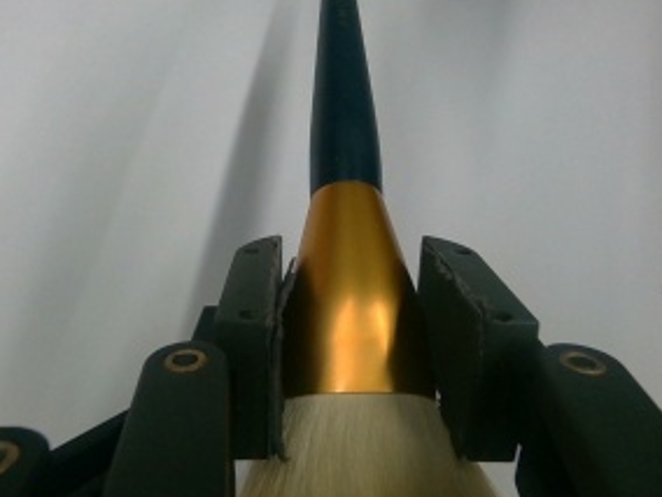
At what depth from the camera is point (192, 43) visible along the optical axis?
21.2cm

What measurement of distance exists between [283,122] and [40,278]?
0.364ft

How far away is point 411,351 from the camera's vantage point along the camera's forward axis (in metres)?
0.080

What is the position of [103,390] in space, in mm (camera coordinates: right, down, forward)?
(-80, 50, 174)

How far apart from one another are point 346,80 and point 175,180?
0.343 feet

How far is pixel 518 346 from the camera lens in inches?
2.61

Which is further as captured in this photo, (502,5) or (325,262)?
(502,5)

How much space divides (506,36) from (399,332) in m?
0.198

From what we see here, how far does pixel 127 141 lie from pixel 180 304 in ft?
0.229

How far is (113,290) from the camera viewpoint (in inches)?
7.20

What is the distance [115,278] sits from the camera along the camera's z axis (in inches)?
7.25

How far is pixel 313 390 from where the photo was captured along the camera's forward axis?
0.076 m

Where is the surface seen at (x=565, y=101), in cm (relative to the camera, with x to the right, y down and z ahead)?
(10.3, -6.5, 22.6)

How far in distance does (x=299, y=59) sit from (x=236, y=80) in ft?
0.094

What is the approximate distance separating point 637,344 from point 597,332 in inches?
0.64

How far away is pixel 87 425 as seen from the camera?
171mm

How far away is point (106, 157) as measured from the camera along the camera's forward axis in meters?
0.195

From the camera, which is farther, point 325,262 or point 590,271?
point 590,271

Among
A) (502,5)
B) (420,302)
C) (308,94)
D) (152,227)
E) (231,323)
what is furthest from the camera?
(502,5)

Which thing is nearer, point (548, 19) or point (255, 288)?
point (255, 288)

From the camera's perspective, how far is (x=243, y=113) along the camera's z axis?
207 millimetres

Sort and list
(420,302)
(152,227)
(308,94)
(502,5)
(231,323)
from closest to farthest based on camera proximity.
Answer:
(231,323), (420,302), (152,227), (308,94), (502,5)

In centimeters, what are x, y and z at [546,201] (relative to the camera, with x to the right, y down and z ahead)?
(8.9, -1.9, 21.3)
